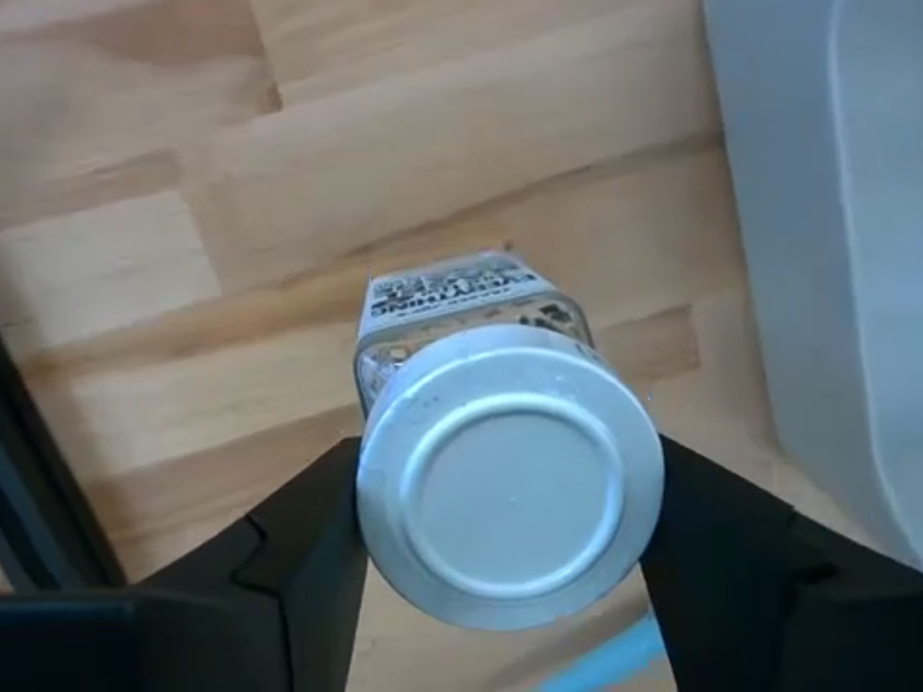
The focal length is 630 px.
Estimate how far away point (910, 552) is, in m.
0.14
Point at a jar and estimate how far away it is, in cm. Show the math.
Location: (512, 473)
Edges: (362, 444), (656, 436)
Apparent span = √((656 − 362)² + (444 − 436)²) = 294 px
Real span ≈ 4.0 cm
Depth = focal length × real span ÷ apparent span = 630 × 4.0 ÷ 294 = 8.6 cm
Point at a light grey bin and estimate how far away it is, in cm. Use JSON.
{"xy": [883, 93], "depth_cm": 17.7}
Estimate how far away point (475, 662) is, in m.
0.23
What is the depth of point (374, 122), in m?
0.17
